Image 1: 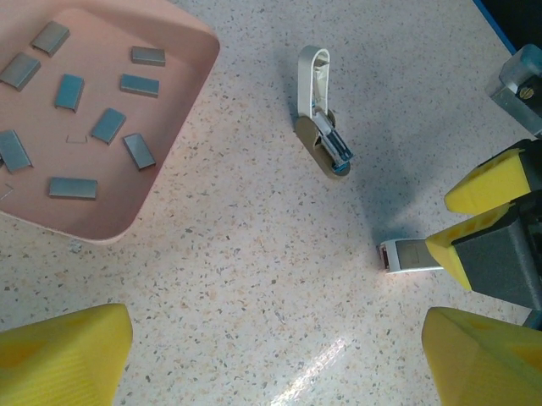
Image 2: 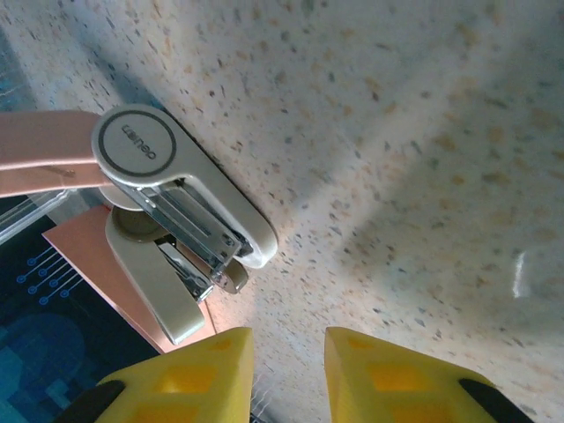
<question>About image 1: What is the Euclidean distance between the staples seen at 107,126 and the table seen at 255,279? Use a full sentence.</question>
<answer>Going straight from the staples seen at 107,126 to the table seen at 255,279 covers 0.154 metres.</answer>
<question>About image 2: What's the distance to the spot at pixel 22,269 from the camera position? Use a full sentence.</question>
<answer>In camera coordinates, the spot at pixel 22,269 has a depth of 0.802 metres.</answer>
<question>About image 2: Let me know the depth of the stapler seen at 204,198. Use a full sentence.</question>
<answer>Looking through the camera, the stapler seen at 204,198 is about 0.106 metres away.</answer>
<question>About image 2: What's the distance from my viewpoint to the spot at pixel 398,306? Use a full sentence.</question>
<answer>The distance from the camera to the spot at pixel 398,306 comes out to 0.096 metres.</answer>
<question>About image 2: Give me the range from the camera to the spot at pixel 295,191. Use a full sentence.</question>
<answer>The distance from the camera to the spot at pixel 295,191 is 0.091 metres.</answer>
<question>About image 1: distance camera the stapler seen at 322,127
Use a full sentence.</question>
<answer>The z-distance from the camera to the stapler seen at 322,127 is 0.287 metres.</answer>
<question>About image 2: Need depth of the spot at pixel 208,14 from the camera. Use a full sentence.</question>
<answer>The picture puts the spot at pixel 208,14 at a depth of 0.069 metres.</answer>
